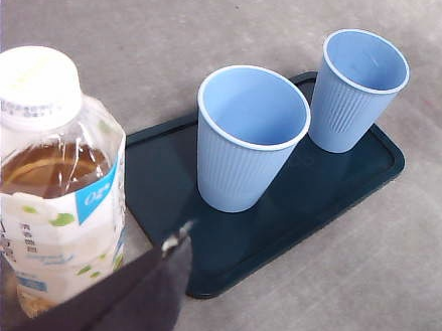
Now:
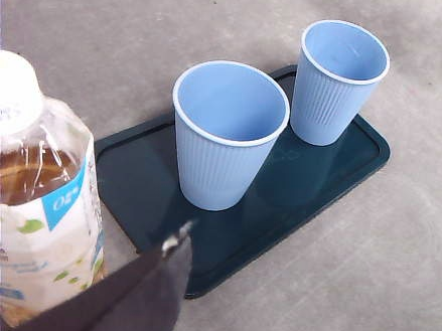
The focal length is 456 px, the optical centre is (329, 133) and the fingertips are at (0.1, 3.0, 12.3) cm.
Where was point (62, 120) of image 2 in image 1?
[97, 118]
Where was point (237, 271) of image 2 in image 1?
[251, 273]
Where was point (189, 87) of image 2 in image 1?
[214, 89]
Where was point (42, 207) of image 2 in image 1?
[75, 202]
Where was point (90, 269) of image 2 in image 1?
[111, 264]
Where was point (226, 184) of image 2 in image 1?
[243, 187]
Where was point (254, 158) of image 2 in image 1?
[273, 162]
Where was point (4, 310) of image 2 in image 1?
[25, 301]
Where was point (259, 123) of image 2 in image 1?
[280, 128]
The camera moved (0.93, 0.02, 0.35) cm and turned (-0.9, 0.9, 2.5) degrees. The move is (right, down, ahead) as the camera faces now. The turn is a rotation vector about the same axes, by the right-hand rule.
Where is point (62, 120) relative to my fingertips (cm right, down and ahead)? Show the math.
In image 1: (97, 118)
Lens distortion: small
With the camera's turn undone = (97, 118) rotated by (0.9, -0.9, -2.5) degrees = (87, 121)
Shift in x = 87 - 62 = 25 px
Pixels from centre = 87 - 329 = -242 px
Depth = (focal length * move right - pixels from centre * move ahead) / shift = (456 * 0.93 - (-242) * 0.35) / 25 = (424.08 - (-84.7)) / 25 = 508.78 / 25 = 20.4 cm
Right of the camera = (x - centre x) * depth / focal length = (62 - 329) * 20.4 / 456 = -11.9 cm
Down from the camera = (y - centre y) * depth / focal length = (120 - 133) * 20.4 / 456 = -0.6 cm
From the fingertips = (right, down, depth) - fingertips = (-11.9, -0.6, 20.4) - (0.1, 3.0, 12.3) = (-12.0, -3.6, 8.1) cm
Between the fingers? no
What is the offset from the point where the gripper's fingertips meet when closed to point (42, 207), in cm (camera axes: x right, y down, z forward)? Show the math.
In image 1: (75, 202)
Lens distortion: small
With the camera's turn undone = (75, 202) rotated by (0.9, -0.9, -2.5) degrees = (69, 207)
Shift in x = 69 - 42 = 27 px
Pixels from centre = 69 - 329 = -260 px
Depth = (focal length * move right - pixels from centre * move ahead) / shift = (456 * 0.93 - (-260) * 0.35) / 27 = (424.08 - (-91)) / 27 = 515.08 / 27 = 19.1 cm
Right of the camera = (x - centre x) * depth / focal length = (42 - 329) * 19.1 / 456 = -12.0 cm
Down from the camera = (y - centre y) * depth / focal length = (207 - 133) * 19.1 / 456 = 3.1 cm
From the fingertips = (right, down, depth) - fingertips = (-12.0, 3.1, 19.1) - (0.1, 3.0, 12.3) = (-12.1, 0.1, 6.8) cm
Between the fingers? no
